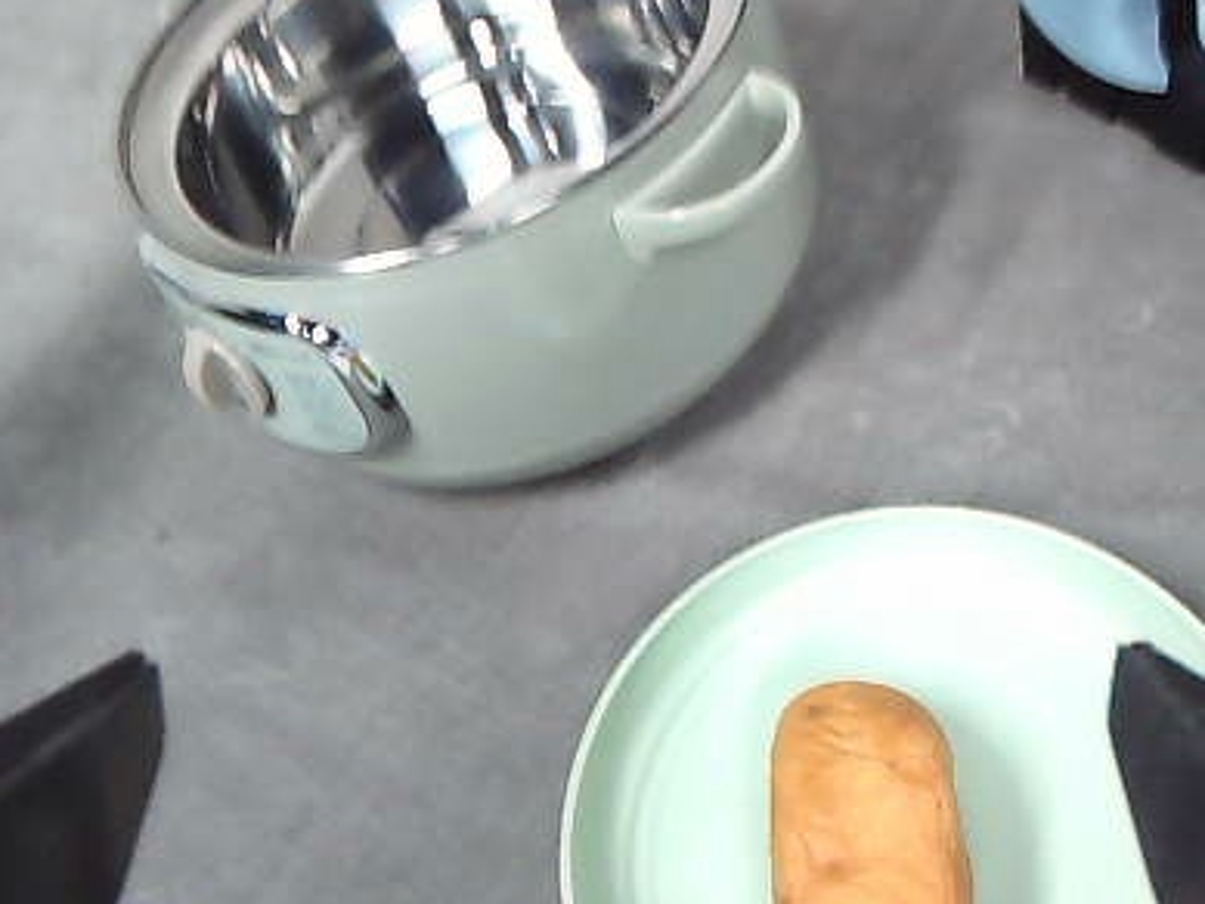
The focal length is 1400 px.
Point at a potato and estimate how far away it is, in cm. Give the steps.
Position in the image: (875, 902)
Edges: (772, 865), (966, 842)
Size in pixels = √((966 − 772)² + (865 − 842)²) = 195 px
True size ≈ 5.0 cm
Depth = focal length × true size ÷ size in pixels = 1400 × 5.0 ÷ 195 = 35.9 cm
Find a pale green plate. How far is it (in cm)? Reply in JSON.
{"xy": [986, 611], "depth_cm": 43.6}
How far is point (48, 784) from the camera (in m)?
0.102
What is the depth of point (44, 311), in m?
0.678
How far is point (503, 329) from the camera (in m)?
0.446
